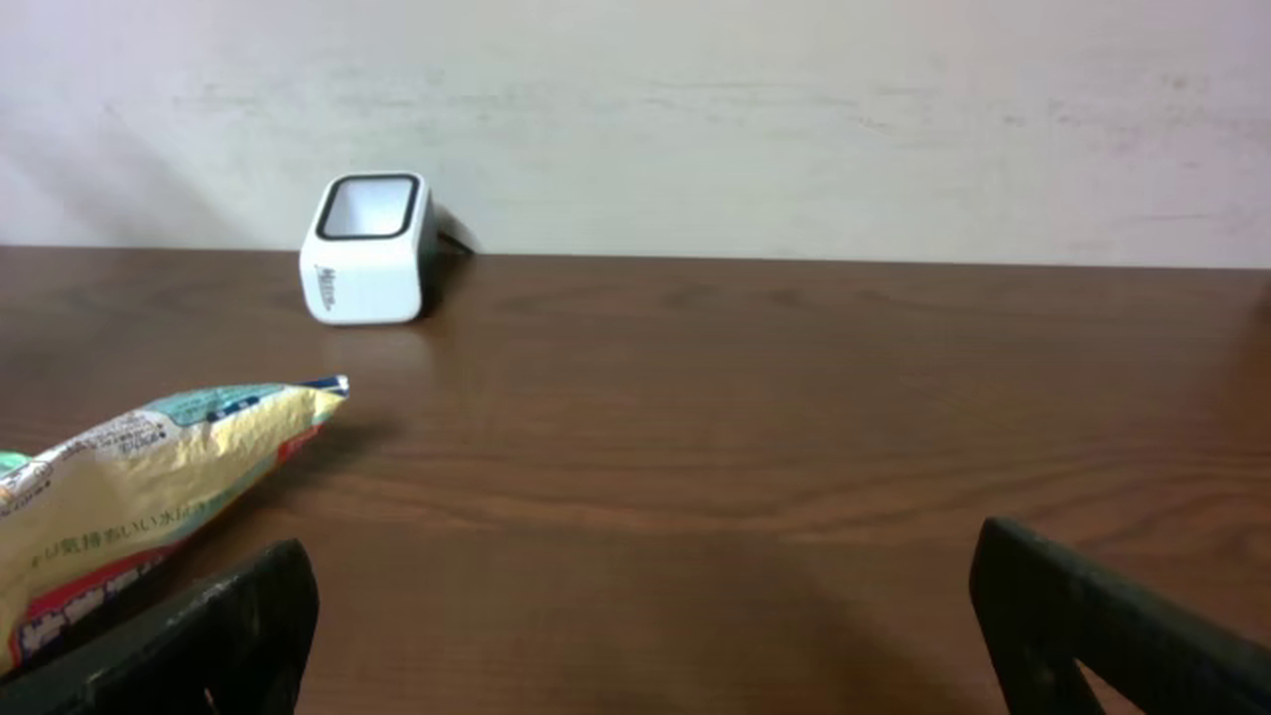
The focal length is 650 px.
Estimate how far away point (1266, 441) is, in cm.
36.6
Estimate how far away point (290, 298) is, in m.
0.540
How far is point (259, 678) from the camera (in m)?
0.082
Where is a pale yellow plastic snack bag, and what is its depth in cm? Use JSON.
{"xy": [108, 499], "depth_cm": 24.8}
